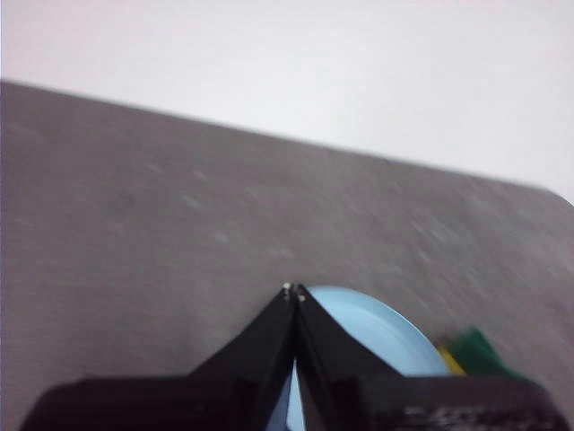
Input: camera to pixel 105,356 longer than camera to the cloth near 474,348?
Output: No
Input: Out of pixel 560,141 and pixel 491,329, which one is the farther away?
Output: Pixel 560,141
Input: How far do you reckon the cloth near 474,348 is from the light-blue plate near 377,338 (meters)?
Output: 0.120 m
